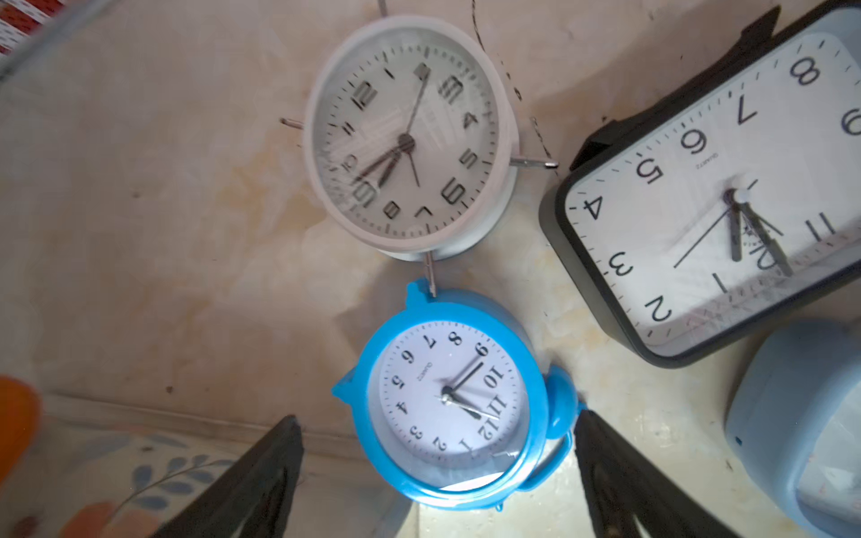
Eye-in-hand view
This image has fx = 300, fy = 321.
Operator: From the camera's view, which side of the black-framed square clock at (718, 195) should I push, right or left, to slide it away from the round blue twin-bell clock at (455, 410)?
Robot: left
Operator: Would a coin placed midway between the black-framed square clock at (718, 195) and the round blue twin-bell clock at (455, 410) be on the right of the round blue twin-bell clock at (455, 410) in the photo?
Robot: yes
